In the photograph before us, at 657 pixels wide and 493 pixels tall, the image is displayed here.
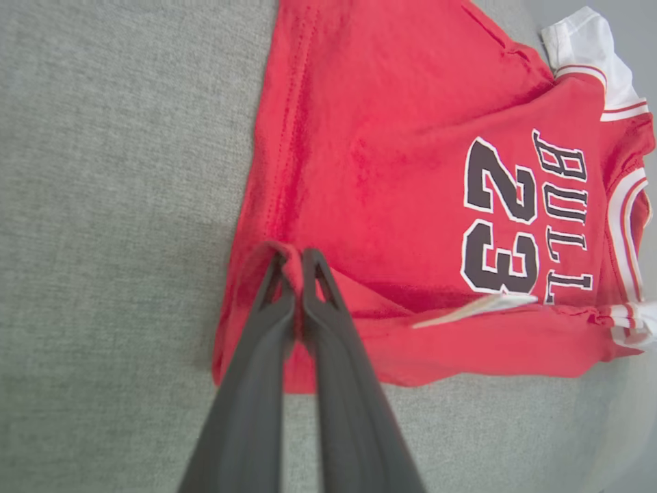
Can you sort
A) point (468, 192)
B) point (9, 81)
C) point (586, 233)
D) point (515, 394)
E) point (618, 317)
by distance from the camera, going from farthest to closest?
point (586, 233) → point (618, 317) → point (515, 394) → point (468, 192) → point (9, 81)

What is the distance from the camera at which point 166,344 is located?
0.389 feet

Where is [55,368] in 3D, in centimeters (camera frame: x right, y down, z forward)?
(-8.8, 3.9, 10.1)

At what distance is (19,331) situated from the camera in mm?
96

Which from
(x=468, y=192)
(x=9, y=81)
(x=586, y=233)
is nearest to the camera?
(x=9, y=81)

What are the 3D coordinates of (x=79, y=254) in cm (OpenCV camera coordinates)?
(-8.2, 0.3, 10.4)

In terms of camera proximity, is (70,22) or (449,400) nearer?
(70,22)

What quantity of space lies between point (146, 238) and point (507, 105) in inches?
9.81

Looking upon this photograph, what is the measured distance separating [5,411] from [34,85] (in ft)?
0.34

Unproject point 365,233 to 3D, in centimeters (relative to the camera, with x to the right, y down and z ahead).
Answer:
(1.8, -0.6, 16.6)

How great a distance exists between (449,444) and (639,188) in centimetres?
30.8

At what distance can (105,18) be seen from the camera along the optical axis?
108 mm

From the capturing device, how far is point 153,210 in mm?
116

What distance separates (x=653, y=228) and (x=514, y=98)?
31.2cm

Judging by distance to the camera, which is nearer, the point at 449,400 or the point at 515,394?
the point at 449,400

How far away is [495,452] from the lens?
0.758 ft

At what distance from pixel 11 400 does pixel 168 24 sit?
140 mm

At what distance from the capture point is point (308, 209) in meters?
0.15

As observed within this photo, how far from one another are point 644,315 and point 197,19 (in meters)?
0.35

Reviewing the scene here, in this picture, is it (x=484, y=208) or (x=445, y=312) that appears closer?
(x=445, y=312)

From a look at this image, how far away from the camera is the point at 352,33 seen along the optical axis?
0.521 ft

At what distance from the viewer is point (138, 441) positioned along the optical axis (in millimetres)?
115

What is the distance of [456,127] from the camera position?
7.94 inches
